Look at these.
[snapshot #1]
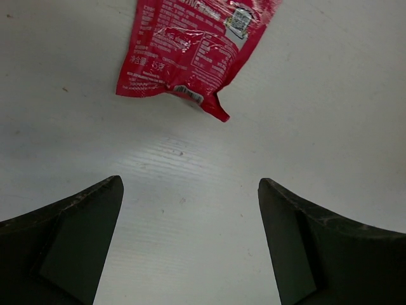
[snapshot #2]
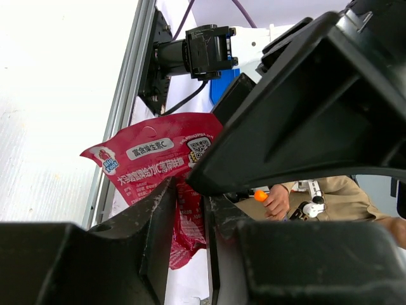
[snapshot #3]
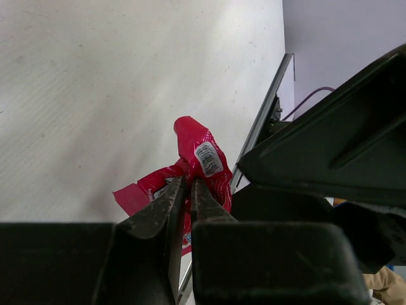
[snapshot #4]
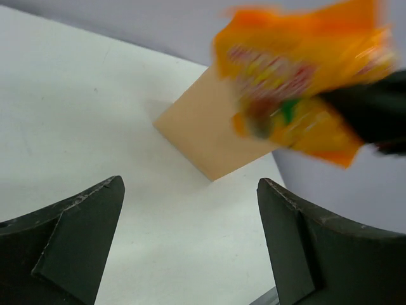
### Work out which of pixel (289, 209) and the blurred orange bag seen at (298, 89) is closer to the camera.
pixel (289, 209)

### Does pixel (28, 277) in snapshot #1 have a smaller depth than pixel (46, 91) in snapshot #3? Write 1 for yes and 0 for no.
1

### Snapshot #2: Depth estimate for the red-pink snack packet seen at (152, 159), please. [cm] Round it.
13

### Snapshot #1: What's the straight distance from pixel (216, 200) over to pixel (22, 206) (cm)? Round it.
16

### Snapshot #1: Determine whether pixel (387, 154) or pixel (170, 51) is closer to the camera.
pixel (170, 51)

